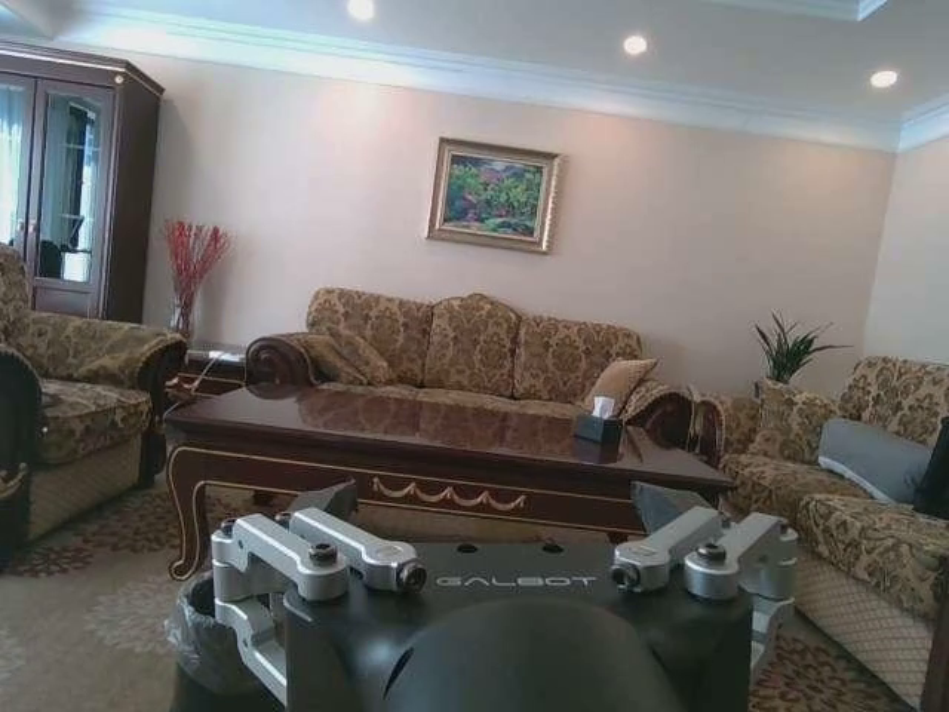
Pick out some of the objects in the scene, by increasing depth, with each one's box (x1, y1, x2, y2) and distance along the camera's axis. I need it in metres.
1. trash bin with plastic bag: [166, 573, 283, 712], 1.089 m
2. patterned carpet: [0, 485, 907, 712], 1.489 m
3. brown floral sofa: [713, 357, 949, 709], 1.565 m
4. brown floral sofa: [0, 245, 187, 568], 1.911 m
5. gray cushion: [819, 418, 931, 503], 1.979 m
6. black tissue box: [574, 414, 623, 446], 2.021 m
7. floral throw pillow: [749, 381, 839, 464], 2.447 m
8. wooden side table: [166, 341, 246, 405], 2.929 m
9. floral throw pillow: [326, 325, 394, 386], 3.026 m
10. floral throw pillow: [578, 359, 657, 415], 3.112 m
11. dark wooden cabinet: [0, 43, 163, 322], 3.280 m
12. brown floral sofa: [246, 288, 691, 436], 3.450 m
13. green potted plant: [755, 313, 845, 383], 3.517 m
14. vase with red branches: [165, 220, 231, 340], 3.577 m
15. framed painting: [427, 138, 562, 254], 3.683 m

